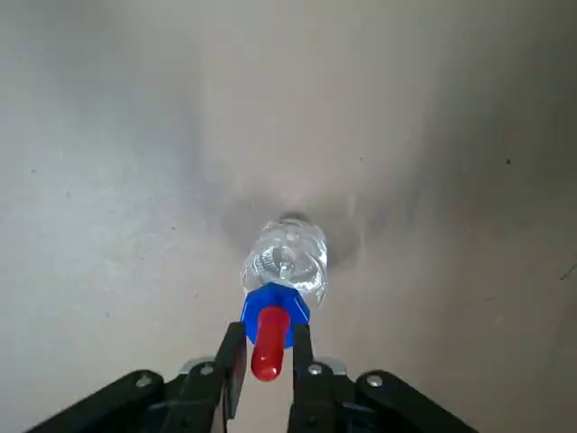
1. I want to know how far pixel 15,263 is from the camera.
Around 308 millimetres.
2. Length of the straight line joining pixel 550,96 and pixel 560,368?
Estimated: 213 millimetres.
3. Which is closest to the camera between pixel 550,96 and pixel 239,280?
Closer: pixel 550,96
4. Depth of pixel 209,250 from the viewer?
Depth: 284 millimetres.
5. How far does the camera sit from pixel 19,82?
It's 264 millimetres away.
6. So how far away from us is pixel 500,336 in this picture?
About 278 millimetres from the camera.
7. From the camera's point of view, is pixel 560,368 more than 100 millimetres away?
Yes
8. What is the distance between pixel 15,263 and pixel 209,250, measured point to point?
Estimated: 181 millimetres.
